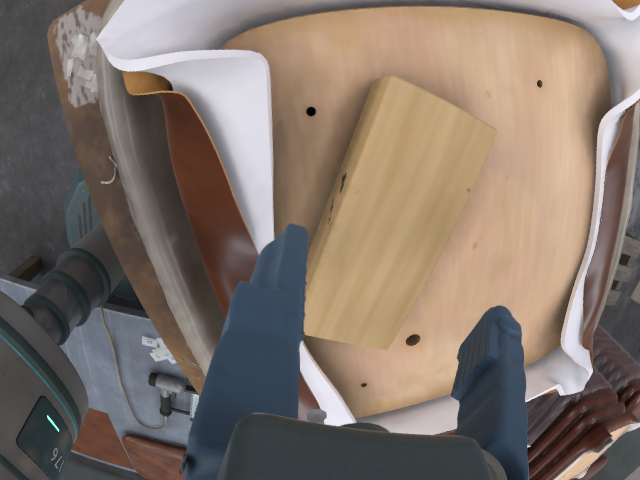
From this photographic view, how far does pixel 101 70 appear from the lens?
0.542 ft

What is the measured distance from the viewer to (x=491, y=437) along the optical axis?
71 mm

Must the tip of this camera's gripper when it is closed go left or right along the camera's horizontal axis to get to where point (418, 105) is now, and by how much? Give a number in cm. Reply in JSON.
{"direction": "right", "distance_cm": 5.9}

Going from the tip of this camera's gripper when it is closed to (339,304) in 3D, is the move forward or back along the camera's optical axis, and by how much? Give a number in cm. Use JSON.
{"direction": "forward", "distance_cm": 4.2}

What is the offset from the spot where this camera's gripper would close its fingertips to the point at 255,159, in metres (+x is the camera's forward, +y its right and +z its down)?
(0.010, -0.023, -0.050)

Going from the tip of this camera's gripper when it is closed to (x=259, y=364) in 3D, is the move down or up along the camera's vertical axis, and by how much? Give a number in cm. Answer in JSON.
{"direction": "down", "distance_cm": 1.9}

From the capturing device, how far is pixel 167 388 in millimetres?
853

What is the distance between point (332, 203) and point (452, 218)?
7.0cm

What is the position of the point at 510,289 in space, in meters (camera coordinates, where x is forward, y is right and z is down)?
(0.248, 0.167, 0.043)

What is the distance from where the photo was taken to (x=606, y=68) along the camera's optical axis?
0.171m

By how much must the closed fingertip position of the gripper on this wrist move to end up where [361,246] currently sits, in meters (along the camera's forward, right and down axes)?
(0.027, 0.032, -0.005)

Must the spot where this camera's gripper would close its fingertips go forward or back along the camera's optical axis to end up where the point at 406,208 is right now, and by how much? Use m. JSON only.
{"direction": "forward", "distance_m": 0.020}

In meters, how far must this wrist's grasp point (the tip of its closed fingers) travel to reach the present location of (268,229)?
0.047

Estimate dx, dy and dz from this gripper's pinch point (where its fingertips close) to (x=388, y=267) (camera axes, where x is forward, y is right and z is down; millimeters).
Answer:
(35, 49, 7)

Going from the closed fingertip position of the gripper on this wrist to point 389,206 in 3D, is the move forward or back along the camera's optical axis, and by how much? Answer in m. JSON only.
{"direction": "forward", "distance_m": 0.019}

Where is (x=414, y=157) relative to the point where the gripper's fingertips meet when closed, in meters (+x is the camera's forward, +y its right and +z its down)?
(0.009, 0.059, -0.051)

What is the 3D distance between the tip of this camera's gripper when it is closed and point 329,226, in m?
0.035

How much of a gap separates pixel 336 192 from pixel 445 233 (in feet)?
0.223

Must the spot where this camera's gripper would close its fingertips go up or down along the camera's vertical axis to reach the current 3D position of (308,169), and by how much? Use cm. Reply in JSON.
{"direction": "up", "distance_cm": 5.1}

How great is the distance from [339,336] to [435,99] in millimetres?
152
